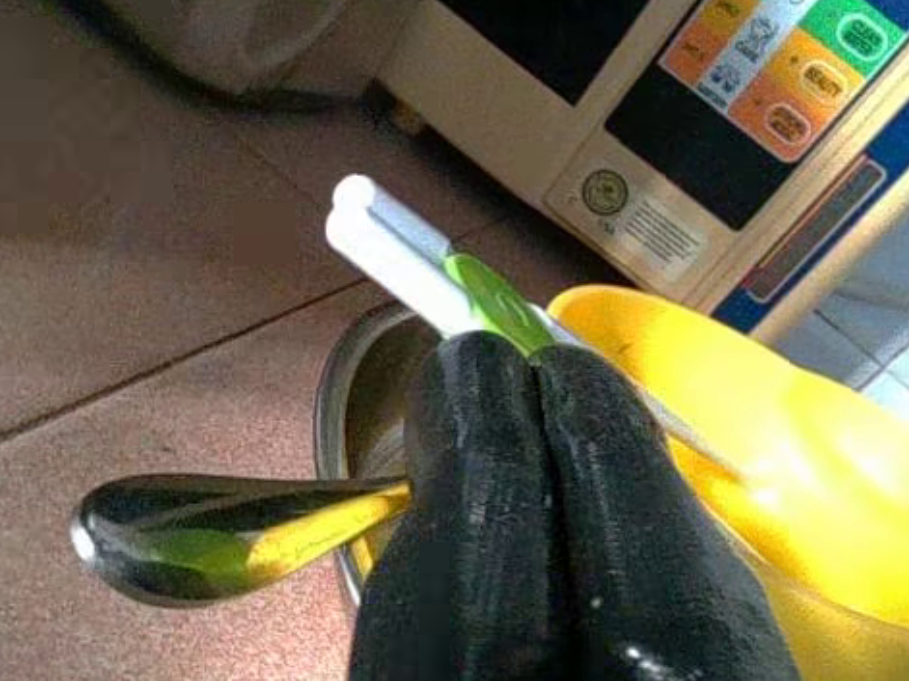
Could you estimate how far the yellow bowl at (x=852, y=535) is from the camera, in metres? approx. 0.198 m
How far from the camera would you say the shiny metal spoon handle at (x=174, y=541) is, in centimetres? approx. 7.7 cm
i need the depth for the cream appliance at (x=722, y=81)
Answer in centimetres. approx. 29.1 cm
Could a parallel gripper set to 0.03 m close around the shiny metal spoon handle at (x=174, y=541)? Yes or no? yes
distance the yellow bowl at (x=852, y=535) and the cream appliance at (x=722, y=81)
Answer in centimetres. approx. 17.5 cm
